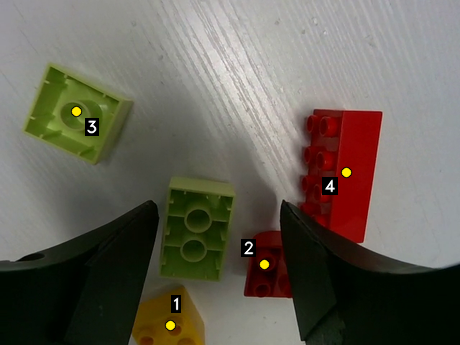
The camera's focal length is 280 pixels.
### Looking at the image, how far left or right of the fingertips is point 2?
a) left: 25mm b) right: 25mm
b) right: 25mm

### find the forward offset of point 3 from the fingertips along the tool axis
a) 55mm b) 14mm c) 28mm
b) 14mm

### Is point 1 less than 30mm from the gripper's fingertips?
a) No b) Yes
a) No

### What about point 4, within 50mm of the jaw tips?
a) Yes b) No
b) No

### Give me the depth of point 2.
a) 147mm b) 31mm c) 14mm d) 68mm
a) 147mm

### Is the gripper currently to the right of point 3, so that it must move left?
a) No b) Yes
b) Yes

